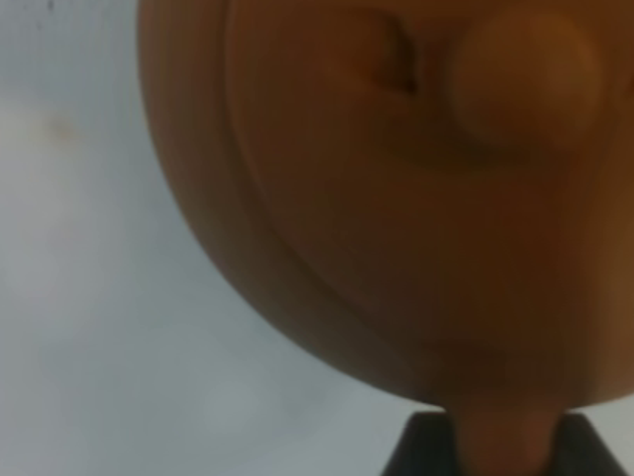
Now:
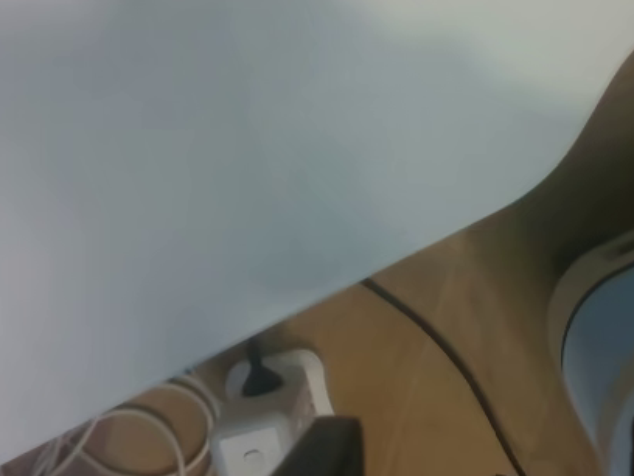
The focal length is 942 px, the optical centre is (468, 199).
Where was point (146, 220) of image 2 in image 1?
out of view
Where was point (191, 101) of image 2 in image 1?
out of view
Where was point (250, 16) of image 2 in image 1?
out of view
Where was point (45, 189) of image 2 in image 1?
out of view
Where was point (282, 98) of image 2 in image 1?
out of view
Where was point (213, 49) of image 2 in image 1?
out of view
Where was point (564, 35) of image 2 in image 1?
out of view
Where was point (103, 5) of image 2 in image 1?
out of view
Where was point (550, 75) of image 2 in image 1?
out of view
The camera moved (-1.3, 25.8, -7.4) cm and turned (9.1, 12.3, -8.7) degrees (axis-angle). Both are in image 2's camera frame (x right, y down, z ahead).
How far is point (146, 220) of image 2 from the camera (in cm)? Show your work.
Same point in image 1: out of view, so can't triangulate
Depth by eye ≈ 27.6 cm
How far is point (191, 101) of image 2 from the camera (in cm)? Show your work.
Same point in image 1: out of view, so can't triangulate
Depth by eye ≈ 27.4 cm
